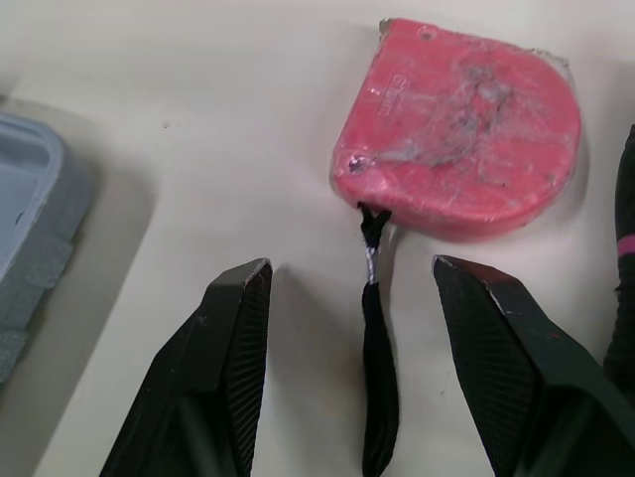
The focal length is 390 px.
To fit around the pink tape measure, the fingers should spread 5.8 cm.
